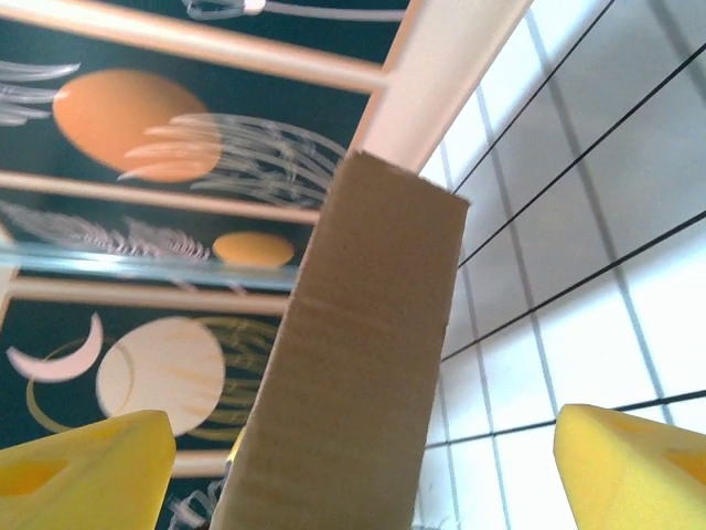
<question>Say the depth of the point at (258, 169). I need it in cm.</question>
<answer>73.3 cm</answer>
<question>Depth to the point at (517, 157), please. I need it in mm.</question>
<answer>451 mm</answer>
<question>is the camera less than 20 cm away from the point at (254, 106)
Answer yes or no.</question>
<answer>No</answer>
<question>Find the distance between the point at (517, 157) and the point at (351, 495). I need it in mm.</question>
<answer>414 mm</answer>
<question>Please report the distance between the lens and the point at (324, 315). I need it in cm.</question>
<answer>13.5 cm</answer>
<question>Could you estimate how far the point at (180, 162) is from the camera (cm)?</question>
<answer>70.9 cm</answer>
